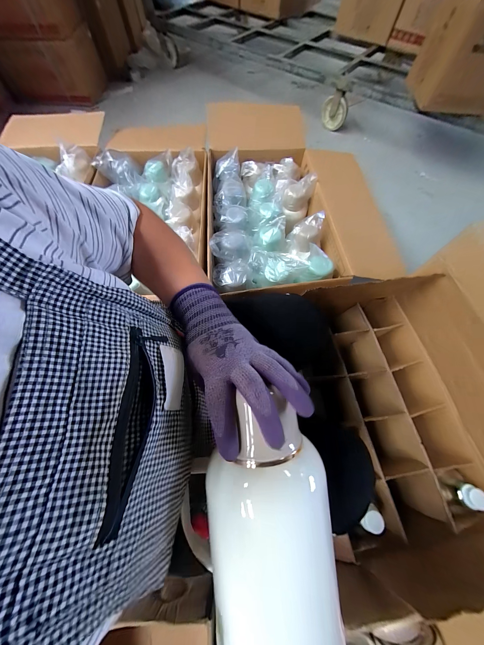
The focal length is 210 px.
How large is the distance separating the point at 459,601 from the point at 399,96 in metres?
1.91

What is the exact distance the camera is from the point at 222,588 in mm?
214

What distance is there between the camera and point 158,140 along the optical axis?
96.3cm

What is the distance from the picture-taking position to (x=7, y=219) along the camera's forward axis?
14.9cm

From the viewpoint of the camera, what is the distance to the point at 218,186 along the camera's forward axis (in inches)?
32.06

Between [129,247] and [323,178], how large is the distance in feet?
3.04

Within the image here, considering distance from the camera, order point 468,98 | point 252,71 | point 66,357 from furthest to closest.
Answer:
point 252,71
point 468,98
point 66,357

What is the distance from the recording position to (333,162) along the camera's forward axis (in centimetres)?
83.9

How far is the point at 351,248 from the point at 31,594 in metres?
1.12

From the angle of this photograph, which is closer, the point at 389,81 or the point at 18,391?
the point at 18,391

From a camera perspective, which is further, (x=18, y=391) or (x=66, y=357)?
(x=66, y=357)

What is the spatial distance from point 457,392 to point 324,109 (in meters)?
1.76

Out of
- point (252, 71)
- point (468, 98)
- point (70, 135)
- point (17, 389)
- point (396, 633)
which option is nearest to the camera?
point (17, 389)

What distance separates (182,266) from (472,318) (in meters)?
0.70

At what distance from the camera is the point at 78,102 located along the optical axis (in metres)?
1.50

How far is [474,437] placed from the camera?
519mm

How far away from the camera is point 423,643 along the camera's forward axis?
45.0 cm

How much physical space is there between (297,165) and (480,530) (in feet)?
4.08

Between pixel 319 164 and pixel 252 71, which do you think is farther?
pixel 252 71

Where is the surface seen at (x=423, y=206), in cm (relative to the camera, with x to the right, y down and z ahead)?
(133.1, -84.8, 152.1)

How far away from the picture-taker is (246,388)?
0.19 metres

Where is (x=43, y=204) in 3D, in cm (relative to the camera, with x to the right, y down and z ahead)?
(-17.3, -10.3, 18.0)

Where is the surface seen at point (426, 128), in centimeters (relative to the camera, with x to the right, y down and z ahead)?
(107.7, -113.5, 121.4)
